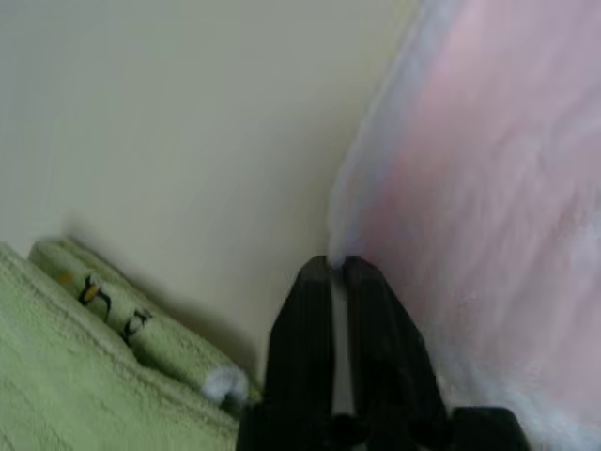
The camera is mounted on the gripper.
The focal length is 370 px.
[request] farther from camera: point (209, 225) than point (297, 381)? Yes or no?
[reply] Yes
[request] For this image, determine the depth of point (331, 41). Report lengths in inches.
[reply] Approx. 6.5 in
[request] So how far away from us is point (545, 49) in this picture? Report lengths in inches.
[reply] Approx. 4.8 in
